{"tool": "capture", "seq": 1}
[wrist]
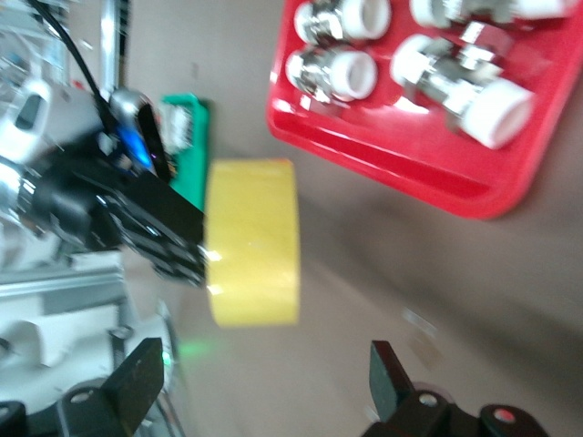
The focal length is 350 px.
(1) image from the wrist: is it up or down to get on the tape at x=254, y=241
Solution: up
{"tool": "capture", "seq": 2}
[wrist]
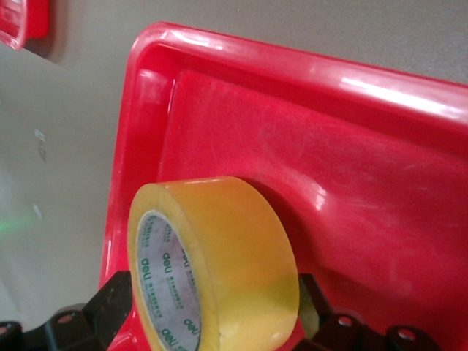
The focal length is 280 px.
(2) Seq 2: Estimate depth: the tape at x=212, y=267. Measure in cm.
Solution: 11.4 centimeters
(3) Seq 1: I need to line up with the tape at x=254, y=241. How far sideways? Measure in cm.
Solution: left 1.1 centimeters
